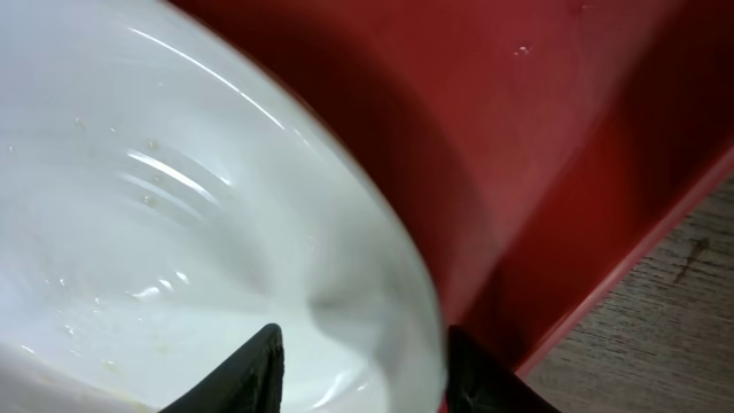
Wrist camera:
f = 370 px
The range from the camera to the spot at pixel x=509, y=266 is 0.093 meters.
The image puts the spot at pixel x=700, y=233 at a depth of 0.082 meters.
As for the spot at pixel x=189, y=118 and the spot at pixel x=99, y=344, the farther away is the spot at pixel x=99, y=344.
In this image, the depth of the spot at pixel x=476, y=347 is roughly 0.077 meters.
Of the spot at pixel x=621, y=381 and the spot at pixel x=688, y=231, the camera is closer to the spot at pixel x=688, y=231.
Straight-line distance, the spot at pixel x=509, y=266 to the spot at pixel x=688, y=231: 0.039 meters.
